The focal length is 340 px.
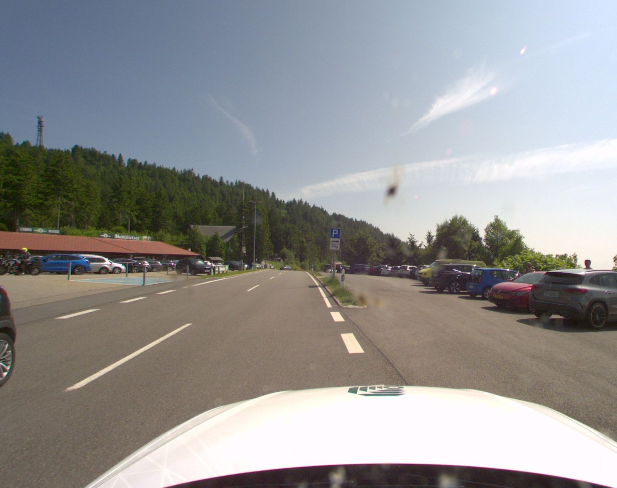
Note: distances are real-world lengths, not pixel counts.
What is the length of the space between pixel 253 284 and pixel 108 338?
47.0 feet

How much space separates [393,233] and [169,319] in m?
65.7

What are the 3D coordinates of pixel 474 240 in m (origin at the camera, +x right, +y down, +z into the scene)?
(23.22, -0.55, 44.45)

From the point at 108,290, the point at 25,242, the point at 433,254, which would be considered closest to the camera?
the point at 108,290

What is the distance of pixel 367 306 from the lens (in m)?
11.1

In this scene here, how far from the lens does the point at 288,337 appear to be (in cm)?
686

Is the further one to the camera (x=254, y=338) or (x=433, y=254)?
(x=433, y=254)

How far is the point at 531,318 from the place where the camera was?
9091mm

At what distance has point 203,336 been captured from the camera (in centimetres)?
721

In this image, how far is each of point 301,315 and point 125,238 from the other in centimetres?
8232

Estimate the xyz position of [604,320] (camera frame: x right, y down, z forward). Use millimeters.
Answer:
(7712, 1954, 7581)

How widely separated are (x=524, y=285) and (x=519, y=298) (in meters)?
0.60

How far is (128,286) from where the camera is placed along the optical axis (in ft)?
64.5

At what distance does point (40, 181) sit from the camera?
93657mm

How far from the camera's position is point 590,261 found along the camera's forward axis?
10.2 m

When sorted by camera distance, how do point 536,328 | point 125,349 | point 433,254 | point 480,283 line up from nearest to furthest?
point 125,349
point 536,328
point 480,283
point 433,254

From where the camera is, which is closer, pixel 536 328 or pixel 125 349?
pixel 125 349

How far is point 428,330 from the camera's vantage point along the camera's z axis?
7174mm

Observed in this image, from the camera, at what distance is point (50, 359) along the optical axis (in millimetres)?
5949

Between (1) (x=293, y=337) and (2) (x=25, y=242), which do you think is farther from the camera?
(2) (x=25, y=242)

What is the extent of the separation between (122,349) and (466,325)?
7150 mm

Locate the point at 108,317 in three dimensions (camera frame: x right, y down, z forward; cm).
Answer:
(-509, 190, 1000)

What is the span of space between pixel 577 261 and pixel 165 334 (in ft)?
91.0
